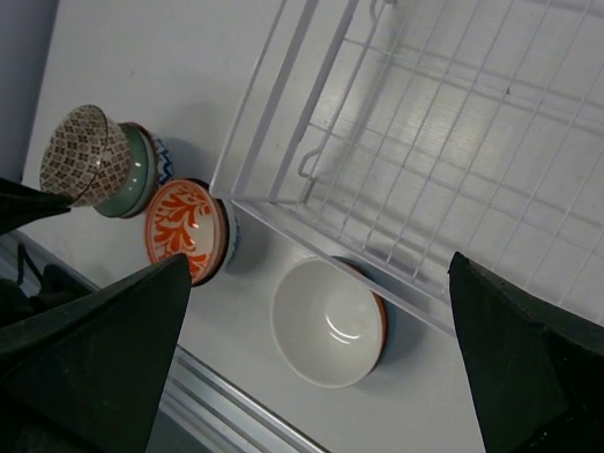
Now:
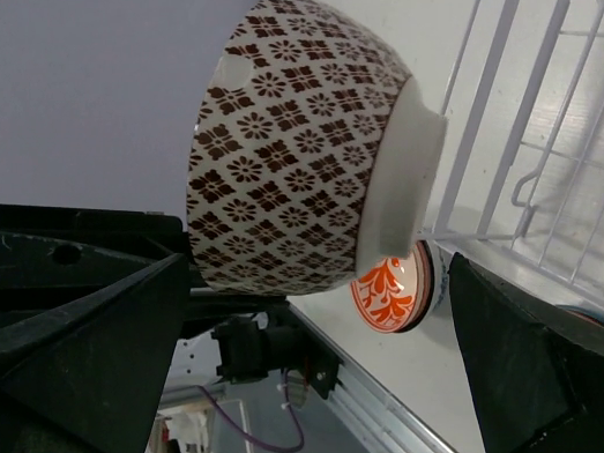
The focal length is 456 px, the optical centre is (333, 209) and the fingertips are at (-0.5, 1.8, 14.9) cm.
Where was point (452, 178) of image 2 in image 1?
[253, 147]
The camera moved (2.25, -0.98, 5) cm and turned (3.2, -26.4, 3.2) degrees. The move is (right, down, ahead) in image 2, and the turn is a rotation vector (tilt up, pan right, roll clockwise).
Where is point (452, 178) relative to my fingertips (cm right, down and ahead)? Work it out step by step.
In image 1: (253, 147)
Lens distortion: small, but the parallax is too slight for a reliable depth
Estimated depth: about 34.0 cm
Right of the camera = (x - centre x) * depth / focal length = (452 - 333) * 34.0 / 456 = 8.9 cm
Down from the camera = (y - centre y) * depth / focal length = (178 - 209) * 34.0 / 456 = -2.3 cm
Offset = (right, down, depth) - fingertips = (8.9, -2.3, 34.0) - (-0.5, 1.8, 14.9) = (9.4, -4.1, 19.1) cm
Between the fingers? no
